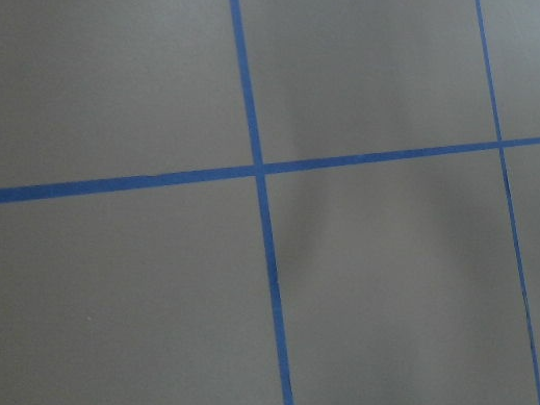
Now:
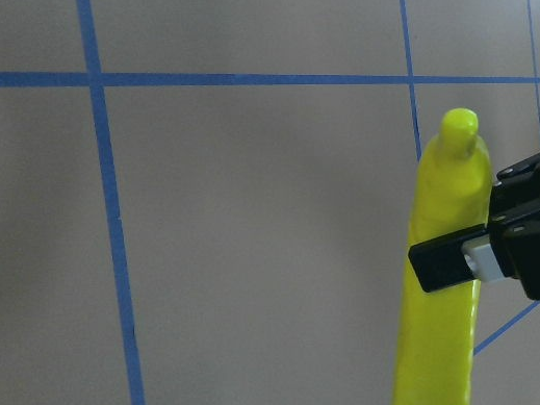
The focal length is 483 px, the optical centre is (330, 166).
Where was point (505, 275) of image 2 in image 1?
moved
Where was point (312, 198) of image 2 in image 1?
[422, 258]
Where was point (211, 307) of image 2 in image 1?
[346, 357]
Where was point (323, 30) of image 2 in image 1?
[424, 109]
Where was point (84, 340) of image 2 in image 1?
[255, 385]
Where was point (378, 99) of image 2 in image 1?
[472, 165]
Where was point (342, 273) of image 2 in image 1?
[450, 326]
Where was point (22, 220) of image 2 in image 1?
[212, 285]
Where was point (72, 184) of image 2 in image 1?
[245, 255]
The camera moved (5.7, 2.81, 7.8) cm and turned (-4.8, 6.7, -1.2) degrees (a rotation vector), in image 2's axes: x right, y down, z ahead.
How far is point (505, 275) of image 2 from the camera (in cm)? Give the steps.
Match in image 1: it moved, so can't triangulate
Depth by eye ≈ 19.5 cm
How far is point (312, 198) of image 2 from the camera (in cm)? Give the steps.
Match in image 1: (422, 258)
Lens distortion: small
Corrected for the turn = (422, 258) rotated by (4.8, -6.7, 1.2) degrees = (362, 217)
Disparity in x = 362 − 312 = 50 px
Pixels from centre = 362 − 330 = 32 px
Depth = (focal length × move right − pixels from centre × move ahead) / disparity = (483 × 5.7 − 32 × 7.8) / 50 = (2753.1 − 249.6) / 50 = 2503.5 / 50 = 50.1 cm
